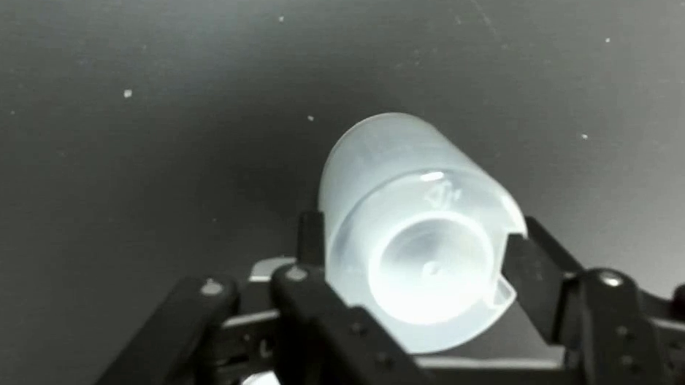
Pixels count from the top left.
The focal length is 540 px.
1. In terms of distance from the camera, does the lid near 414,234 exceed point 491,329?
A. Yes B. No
B.
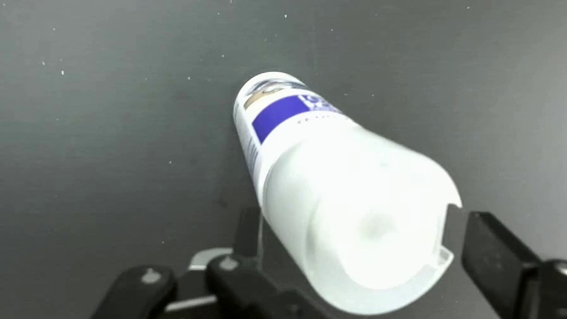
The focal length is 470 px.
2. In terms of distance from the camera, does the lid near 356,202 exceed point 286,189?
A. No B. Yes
A.
